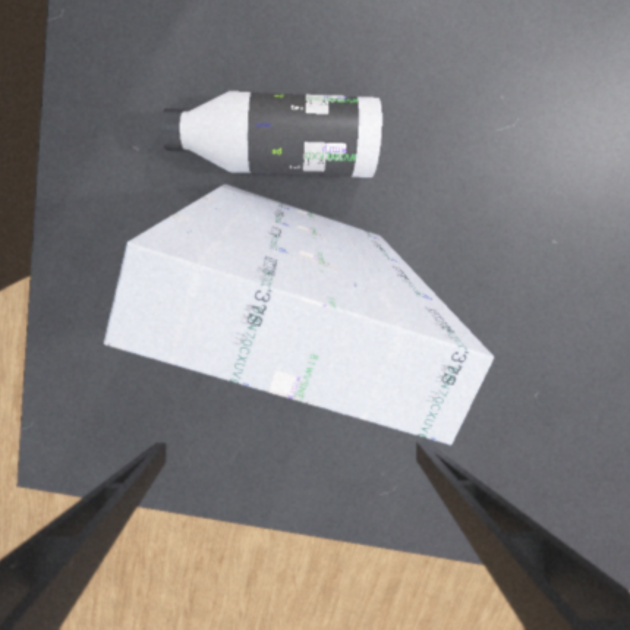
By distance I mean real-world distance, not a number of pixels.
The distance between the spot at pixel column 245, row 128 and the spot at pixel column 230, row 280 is 18.7 centimetres.
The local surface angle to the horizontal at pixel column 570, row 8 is 0°.
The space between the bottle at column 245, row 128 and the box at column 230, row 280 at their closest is 1.4 centimetres.
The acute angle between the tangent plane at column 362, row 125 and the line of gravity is 73°.
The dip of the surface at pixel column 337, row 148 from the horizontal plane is 17°.
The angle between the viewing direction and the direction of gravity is 21°.
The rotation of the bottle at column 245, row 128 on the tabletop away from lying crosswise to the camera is 3°.
